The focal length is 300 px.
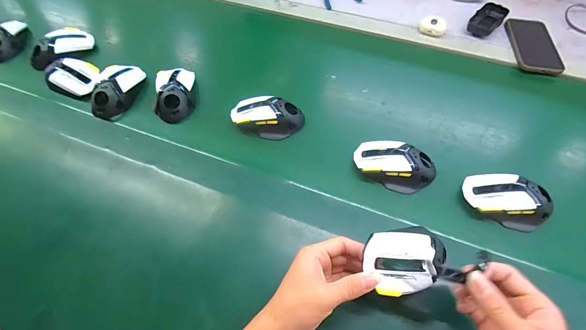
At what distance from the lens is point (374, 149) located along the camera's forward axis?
45.0cm

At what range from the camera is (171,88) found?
1.642ft

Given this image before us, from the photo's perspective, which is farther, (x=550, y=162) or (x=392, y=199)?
(x=550, y=162)

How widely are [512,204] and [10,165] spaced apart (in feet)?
2.405

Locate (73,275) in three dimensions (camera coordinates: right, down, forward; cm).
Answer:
(-26.2, 13.2, 35.7)

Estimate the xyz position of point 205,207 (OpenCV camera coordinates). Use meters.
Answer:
(-0.125, 0.061, 0.427)

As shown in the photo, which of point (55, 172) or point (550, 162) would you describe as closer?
point (55, 172)

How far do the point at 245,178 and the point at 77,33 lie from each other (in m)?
0.478

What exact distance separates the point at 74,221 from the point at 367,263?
1.279 feet

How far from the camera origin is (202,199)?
1.421 ft

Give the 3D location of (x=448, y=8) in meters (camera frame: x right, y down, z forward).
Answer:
(0.344, -0.345, 0.661)

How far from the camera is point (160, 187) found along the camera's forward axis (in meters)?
0.449

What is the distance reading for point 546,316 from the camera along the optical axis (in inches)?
10.29

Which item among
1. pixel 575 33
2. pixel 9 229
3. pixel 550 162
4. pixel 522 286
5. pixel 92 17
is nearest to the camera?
pixel 522 286

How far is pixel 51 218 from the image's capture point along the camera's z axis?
1.346 ft

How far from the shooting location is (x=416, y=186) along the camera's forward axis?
435mm

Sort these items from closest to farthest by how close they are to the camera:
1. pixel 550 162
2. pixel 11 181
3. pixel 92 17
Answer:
pixel 11 181 → pixel 550 162 → pixel 92 17

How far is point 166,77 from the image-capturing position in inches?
20.82

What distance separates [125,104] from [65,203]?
0.605ft

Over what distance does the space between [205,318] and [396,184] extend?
1.020ft

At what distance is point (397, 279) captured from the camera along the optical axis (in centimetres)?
31.0

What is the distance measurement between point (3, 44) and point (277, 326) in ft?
2.381

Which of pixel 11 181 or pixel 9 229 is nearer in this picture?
pixel 9 229
